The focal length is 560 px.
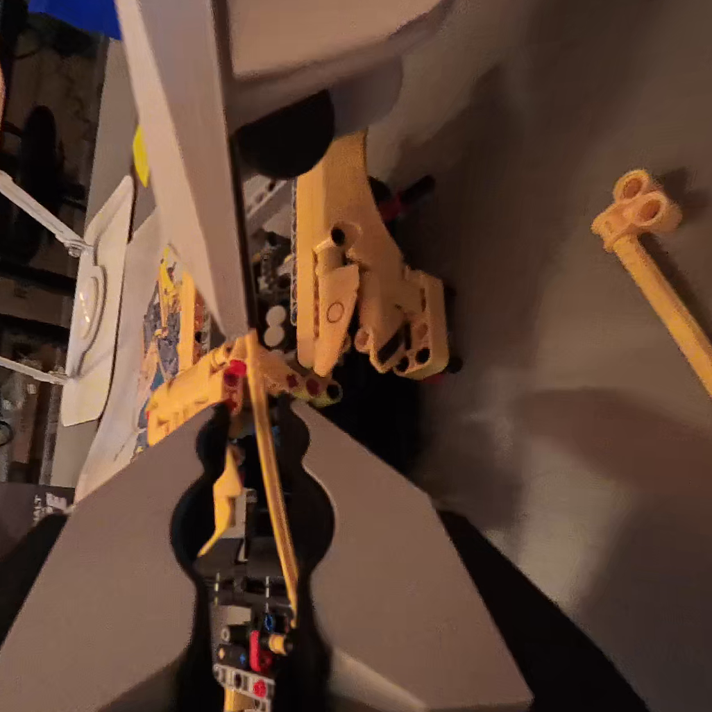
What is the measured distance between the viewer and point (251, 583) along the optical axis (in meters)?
0.174

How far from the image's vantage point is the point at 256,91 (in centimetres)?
11.0

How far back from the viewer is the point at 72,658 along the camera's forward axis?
5.9 centimetres

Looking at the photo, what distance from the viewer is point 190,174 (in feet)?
0.347

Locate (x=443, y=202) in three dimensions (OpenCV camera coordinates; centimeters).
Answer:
(2.6, -4.8, 21.1)

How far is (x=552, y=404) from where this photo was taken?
0.524ft

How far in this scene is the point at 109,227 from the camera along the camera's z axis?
0.543 meters

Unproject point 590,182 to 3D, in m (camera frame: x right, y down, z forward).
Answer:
(0.059, -0.042, 0.172)

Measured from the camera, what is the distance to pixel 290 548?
0.142 metres

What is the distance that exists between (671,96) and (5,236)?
91.91 inches

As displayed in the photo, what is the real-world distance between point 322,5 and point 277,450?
0.297 ft

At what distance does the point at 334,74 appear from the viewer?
0.113m

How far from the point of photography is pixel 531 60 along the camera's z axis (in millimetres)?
199

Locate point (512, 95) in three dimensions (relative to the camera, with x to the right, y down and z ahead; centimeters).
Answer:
(4.4, -7.6, 20.1)

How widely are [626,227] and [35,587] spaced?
0.148 metres
